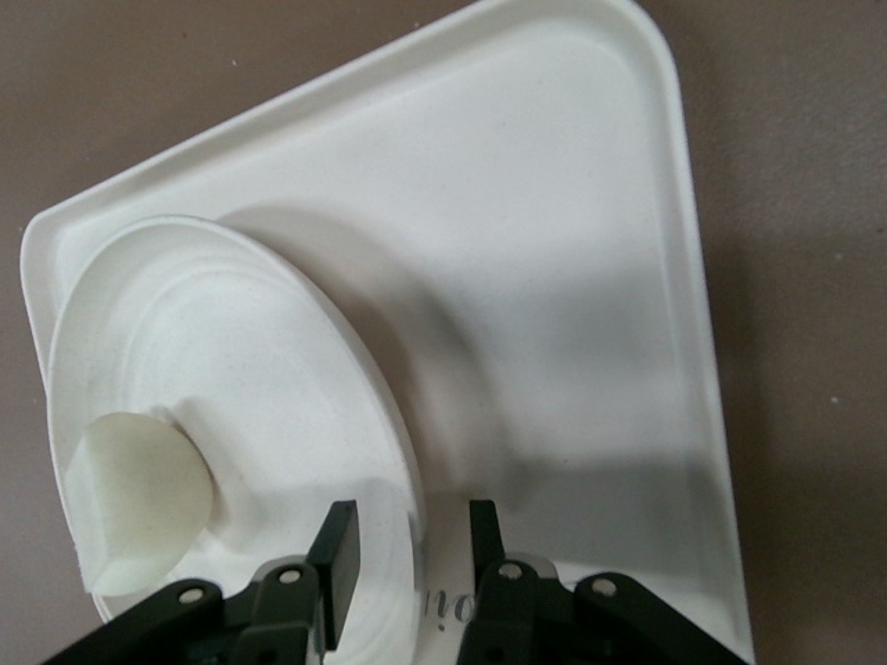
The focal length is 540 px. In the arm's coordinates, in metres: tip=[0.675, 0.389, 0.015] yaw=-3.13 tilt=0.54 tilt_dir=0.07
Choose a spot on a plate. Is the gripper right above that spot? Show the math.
Plate: at (237, 360)
Spot straight below the gripper: (411, 529)
Offset right in the picture: about -0.078 m
Offset up in the picture: about 0.045 m
Picture right, in the arm's axes = (cos(yaw), sin(yaw)) = (cos(-3.13), sin(-3.13)) = (-1.000, -0.012)
Picture up, in the arm's axes = (-sin(yaw), cos(yaw)) = (0.012, -1.000)
Move = offset right * picture right + offset up * picture up = -0.078 * (-1.000, -0.012) + 0.045 * (0.012, -1.000) = (0.079, -0.044) m
Goal = tip + move = (0.675, 0.389) + (0.079, -0.044) = (0.754, 0.345) m
Distance to move = sqrt(0.079^2 + (-0.044)^2) = 0.090 m
Lined up (within 0.02 m)? 0.090 >= 0.02, so no
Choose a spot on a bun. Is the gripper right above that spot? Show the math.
Bun: at (132, 506)
Spot straight below the gripper: (411, 529)
Offset right in the picture: about -0.100 m
Offset up in the picture: about -0.005 m (measured in the arm's xy plane; from this camera angle, the point appears above the landing spot)
Picture right, in the arm's axes = (cos(yaw), sin(yaw)) = (cos(-3.13), sin(-3.13)) = (-1.000, -0.012)
Picture up, in the arm's axes = (-sin(yaw), cos(yaw)) = (0.012, -1.000)
Move = offset right * picture right + offset up * picture up = -0.100 * (-1.000, -0.012) + (-0.005) * (0.012, -1.000) = (0.100, 0.006) m
Goal = tip + move = (0.675, 0.389) + (0.100, 0.006) = (0.775, 0.395) m
Distance to move = sqrt(0.100^2 + 0.006^2) = 0.100 m
Lined up (within 0.02 m)? 0.100 >= 0.02, so no
